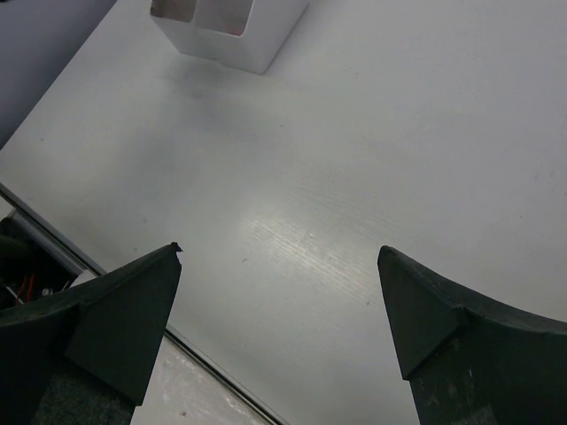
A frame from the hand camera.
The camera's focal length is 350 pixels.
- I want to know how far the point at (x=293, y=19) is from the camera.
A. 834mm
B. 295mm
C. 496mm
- C
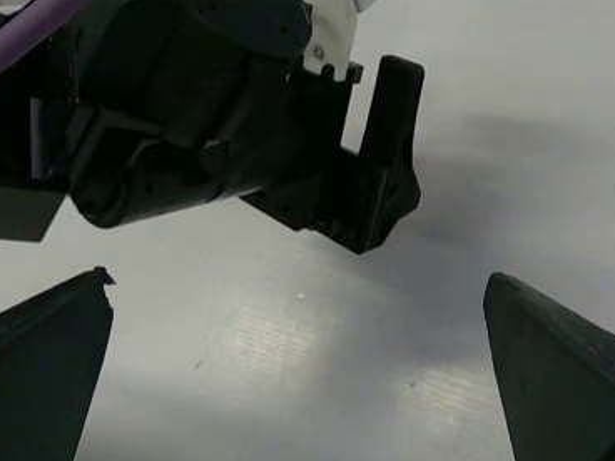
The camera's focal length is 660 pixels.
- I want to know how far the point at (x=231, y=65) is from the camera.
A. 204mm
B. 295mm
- A
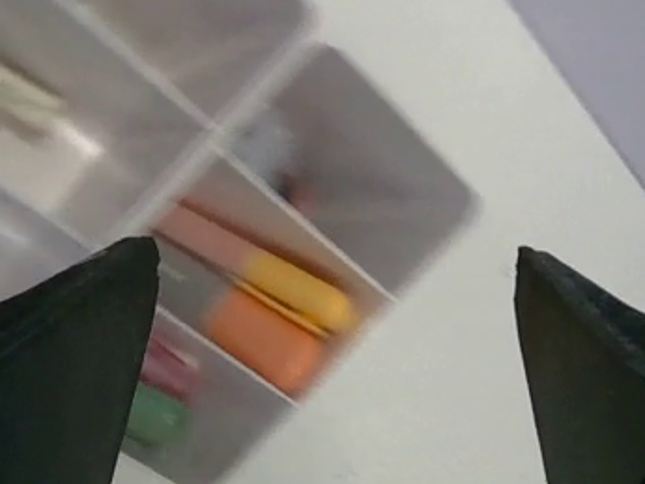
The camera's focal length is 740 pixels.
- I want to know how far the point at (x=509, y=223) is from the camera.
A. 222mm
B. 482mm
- B
